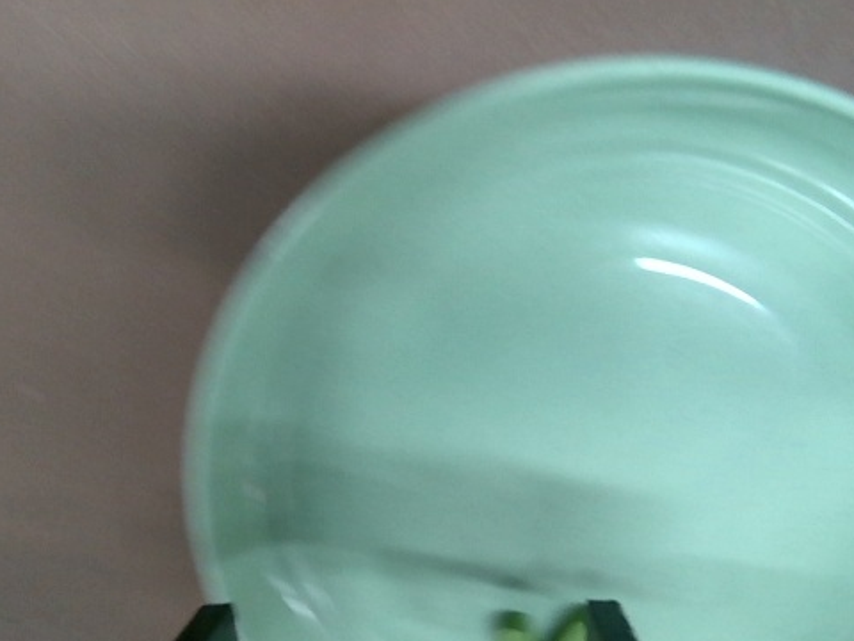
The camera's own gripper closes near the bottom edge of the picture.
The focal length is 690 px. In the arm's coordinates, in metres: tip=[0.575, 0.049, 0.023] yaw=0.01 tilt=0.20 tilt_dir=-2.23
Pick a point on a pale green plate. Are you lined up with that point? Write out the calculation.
Pale green plate: pixel (630, 387)
Going straight down, the gripper lands at: (425, 569)
Offset right in the image ≈ 0.052 m
Offset up in the image ≈ 0.052 m
Image right, in the arm's axes = (cos(yaw), sin(yaw)) = (cos(0.01), sin(0.01)) = (1.000, 0.010)
Image up, in the arm's axes = (-sin(yaw), cos(yaw)) = (-0.010, 1.000)
Move = offset right × image right + offset up × image up = 0.052 × (1.000, 0.010) + 0.052 × (-0.010, 1.000) = (0.051, 0.053) m
Goal = tip + move = (0.575, 0.049) + (0.051, 0.053) = (0.626, 0.102) m
Distance to move = √(0.051² + 0.053²) = 0.074 m
Lined up (within 0.02 m)? 0.074 ≥ 0.02, so no
